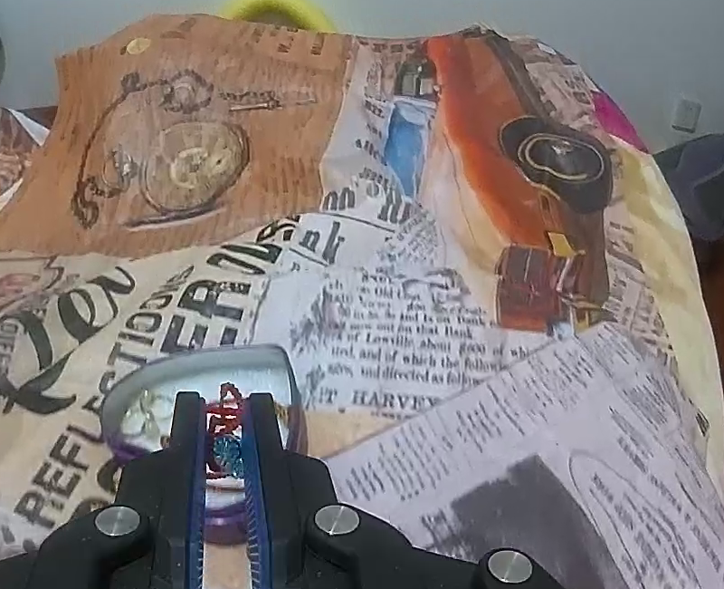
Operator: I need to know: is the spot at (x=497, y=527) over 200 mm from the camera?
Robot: Yes.
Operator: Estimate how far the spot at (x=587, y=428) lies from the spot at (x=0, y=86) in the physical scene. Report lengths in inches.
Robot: About 75.1 in.
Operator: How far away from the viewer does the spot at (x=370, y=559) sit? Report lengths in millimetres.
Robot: About 73 mm.
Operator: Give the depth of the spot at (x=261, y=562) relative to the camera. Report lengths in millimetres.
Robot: About 75 mm.
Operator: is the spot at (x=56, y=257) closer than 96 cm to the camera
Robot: Yes.
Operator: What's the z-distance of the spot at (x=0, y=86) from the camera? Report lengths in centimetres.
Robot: About 146.7 cm.
